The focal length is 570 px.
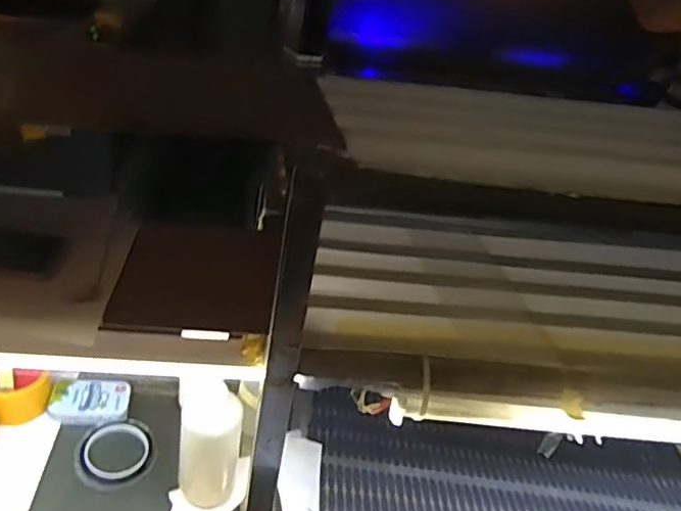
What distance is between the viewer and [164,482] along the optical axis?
76.6 centimetres

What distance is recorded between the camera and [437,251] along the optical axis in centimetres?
76.4

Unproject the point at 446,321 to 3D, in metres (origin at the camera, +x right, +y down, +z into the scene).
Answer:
(0.105, 0.066, 0.621)

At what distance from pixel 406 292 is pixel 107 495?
462 mm

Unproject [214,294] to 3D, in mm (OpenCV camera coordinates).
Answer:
(-184, 55, 815)

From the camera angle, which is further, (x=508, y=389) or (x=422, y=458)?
(x=422, y=458)

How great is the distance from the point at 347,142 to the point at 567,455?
69.3cm

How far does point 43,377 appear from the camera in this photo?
0.799 meters

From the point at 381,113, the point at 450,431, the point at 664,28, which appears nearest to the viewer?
the point at 381,113

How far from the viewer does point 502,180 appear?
0.473 m

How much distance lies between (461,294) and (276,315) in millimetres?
268

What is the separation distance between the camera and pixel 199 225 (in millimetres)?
763

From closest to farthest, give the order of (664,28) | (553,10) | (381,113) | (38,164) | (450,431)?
(381,113) → (450,431) → (38,164) → (664,28) → (553,10)

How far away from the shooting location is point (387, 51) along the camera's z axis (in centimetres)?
250.6

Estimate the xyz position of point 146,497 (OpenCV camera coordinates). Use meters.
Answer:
(-0.255, 0.311, 0.744)

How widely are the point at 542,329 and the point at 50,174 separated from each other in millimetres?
1124

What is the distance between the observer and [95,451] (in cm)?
76.7

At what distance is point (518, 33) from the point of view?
2632mm

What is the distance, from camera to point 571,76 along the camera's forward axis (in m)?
2.677

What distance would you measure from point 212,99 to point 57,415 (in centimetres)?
86.1

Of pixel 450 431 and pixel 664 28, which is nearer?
pixel 450 431

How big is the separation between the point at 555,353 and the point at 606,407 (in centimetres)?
6.5

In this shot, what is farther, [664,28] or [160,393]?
[664,28]
